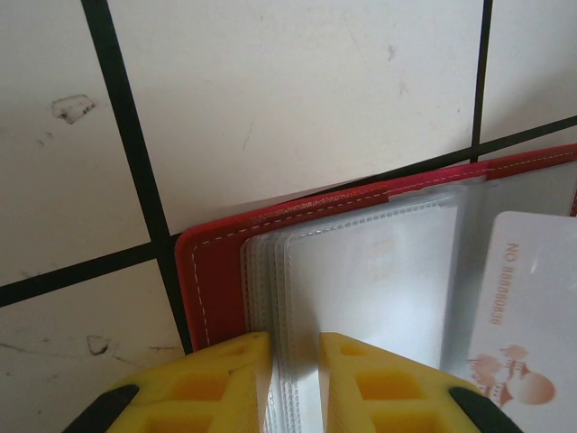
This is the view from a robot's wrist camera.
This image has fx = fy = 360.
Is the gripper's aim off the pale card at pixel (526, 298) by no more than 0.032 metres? nope
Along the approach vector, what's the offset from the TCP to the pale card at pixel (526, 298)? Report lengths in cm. 0.8 centimetres
